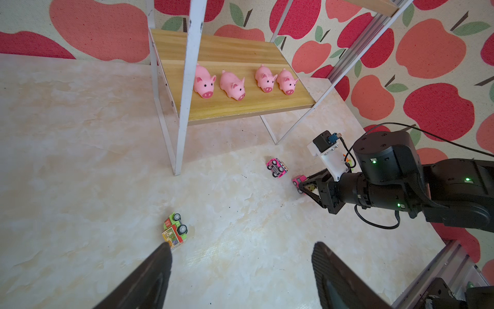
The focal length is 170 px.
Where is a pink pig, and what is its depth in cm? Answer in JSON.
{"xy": [230, 84], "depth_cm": 27.7}
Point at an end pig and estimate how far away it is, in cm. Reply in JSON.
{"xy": [285, 79], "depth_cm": 33.8}
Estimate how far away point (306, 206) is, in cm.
43.3
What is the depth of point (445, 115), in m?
0.55
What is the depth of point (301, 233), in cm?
39.4
